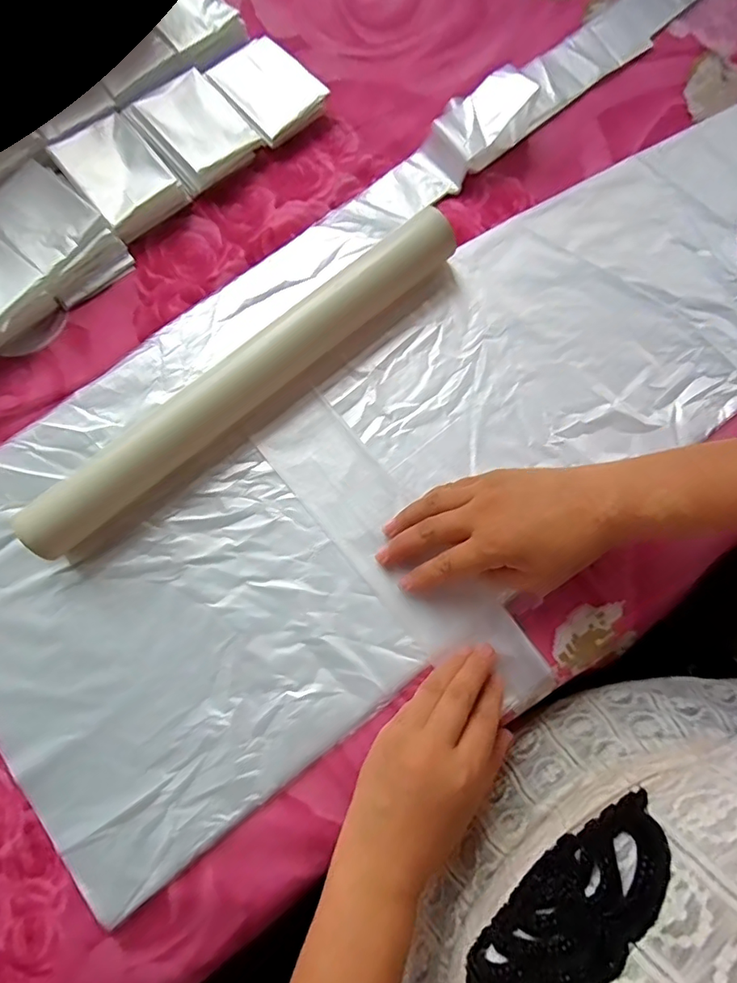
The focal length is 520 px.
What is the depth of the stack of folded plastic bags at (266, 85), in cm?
42.8
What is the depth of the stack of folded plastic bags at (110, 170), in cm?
41.0
